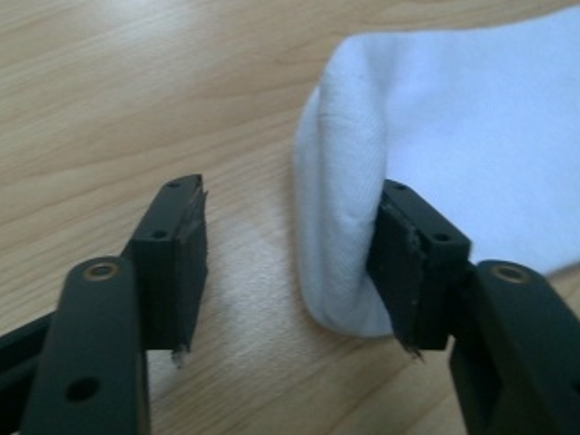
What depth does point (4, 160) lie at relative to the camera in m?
0.119

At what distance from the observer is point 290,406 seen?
3.92 inches

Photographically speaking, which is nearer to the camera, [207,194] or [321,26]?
[207,194]

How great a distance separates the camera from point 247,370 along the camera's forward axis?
10.2cm

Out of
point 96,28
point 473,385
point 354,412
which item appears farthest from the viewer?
point 96,28

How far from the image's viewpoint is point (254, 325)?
107mm

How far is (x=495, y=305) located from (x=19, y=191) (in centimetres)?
12.9

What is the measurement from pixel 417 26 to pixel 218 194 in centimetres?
10.4

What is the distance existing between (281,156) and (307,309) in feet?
0.162

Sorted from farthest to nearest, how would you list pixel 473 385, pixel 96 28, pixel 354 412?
pixel 96 28
pixel 354 412
pixel 473 385

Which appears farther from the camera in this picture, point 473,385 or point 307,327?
point 307,327

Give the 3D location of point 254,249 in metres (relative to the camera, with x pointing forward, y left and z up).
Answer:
(0.115, 0.011, -0.009)

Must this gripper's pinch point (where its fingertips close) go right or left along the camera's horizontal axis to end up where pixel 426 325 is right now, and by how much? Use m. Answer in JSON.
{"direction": "right", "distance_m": 0.026}

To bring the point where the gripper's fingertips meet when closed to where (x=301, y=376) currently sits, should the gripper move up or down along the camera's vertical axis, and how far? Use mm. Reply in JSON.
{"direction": "down", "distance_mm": 39}

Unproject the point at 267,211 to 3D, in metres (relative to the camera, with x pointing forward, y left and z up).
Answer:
(0.120, 0.007, 0.002)

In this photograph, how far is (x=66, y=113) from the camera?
12.8 centimetres

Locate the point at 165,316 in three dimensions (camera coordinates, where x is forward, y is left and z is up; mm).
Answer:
(74, 24, -19)

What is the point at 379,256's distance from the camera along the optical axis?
9.0 centimetres

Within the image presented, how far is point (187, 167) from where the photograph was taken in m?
0.124

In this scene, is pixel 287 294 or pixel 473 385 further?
pixel 287 294

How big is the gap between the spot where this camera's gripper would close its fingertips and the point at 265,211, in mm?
12

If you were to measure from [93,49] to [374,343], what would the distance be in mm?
139

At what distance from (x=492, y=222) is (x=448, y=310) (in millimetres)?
56

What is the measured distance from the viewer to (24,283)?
105 millimetres

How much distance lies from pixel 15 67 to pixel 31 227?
65 mm

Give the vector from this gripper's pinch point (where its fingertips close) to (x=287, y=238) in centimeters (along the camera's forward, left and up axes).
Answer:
(0.5, 0.2, -0.4)

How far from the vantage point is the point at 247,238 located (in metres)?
0.116
